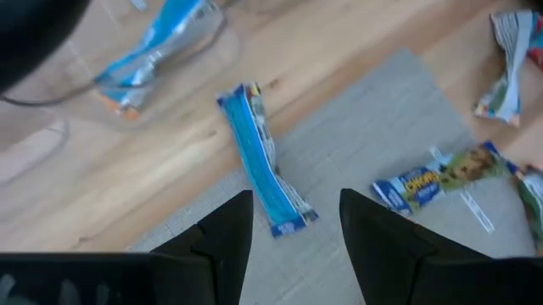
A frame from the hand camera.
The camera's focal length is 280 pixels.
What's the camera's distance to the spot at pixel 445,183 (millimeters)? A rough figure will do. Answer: Around 249 mm
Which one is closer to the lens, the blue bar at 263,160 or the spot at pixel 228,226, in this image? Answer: The spot at pixel 228,226
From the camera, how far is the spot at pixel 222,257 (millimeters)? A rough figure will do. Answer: Around 65 mm
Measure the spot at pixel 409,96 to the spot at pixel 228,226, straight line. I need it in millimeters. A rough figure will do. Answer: Around 268 mm
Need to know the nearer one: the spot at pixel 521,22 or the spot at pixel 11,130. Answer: The spot at pixel 11,130
